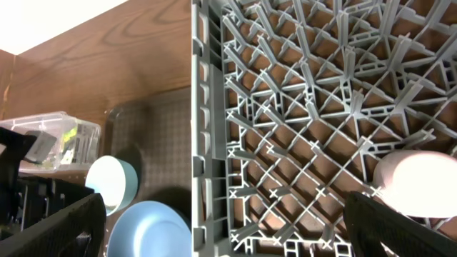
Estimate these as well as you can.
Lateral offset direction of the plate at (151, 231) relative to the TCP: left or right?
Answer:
My answer: left.
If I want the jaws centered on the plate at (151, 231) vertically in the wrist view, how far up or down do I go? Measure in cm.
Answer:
29.7 centimeters down in the wrist view.
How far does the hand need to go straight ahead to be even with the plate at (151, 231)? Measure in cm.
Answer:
Around 24.9 centimeters to go.
